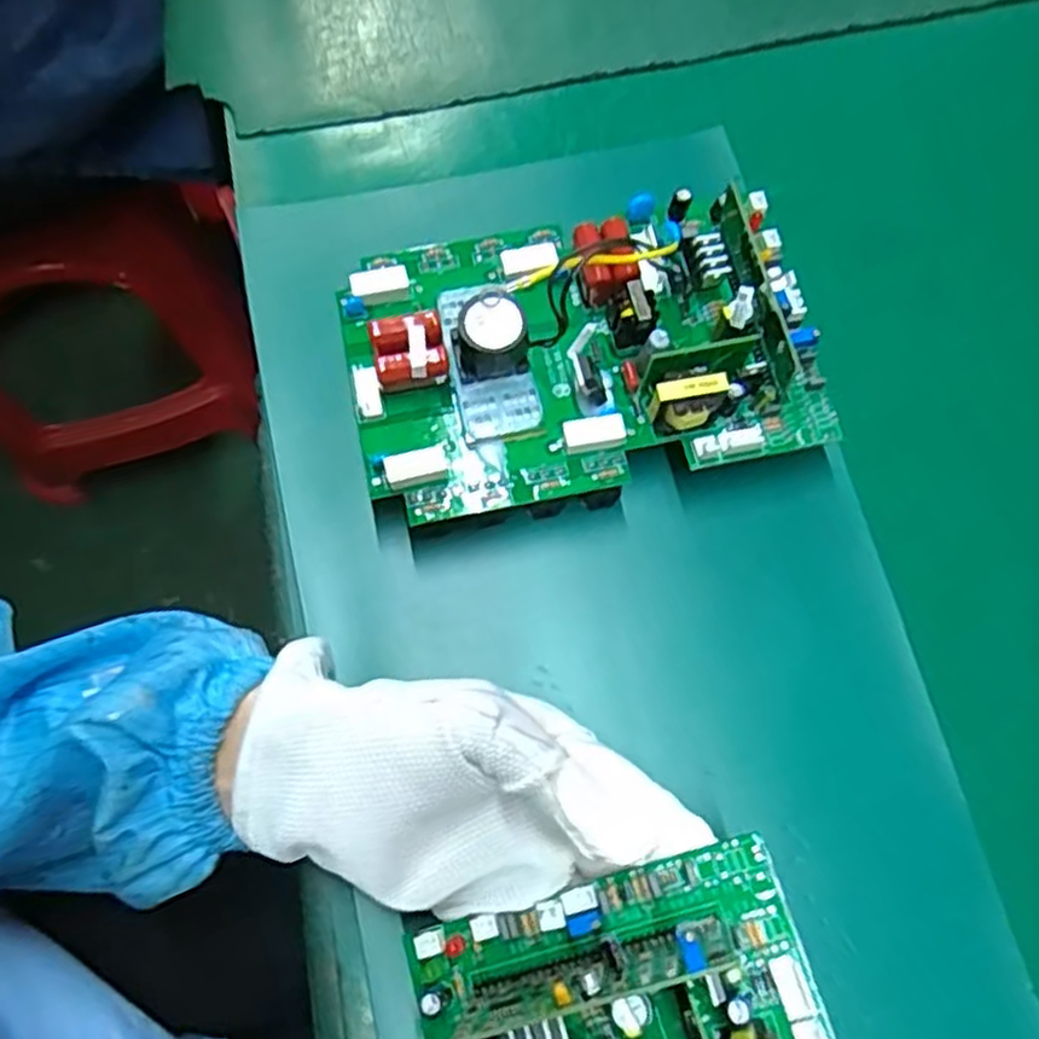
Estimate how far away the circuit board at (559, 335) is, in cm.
33.7
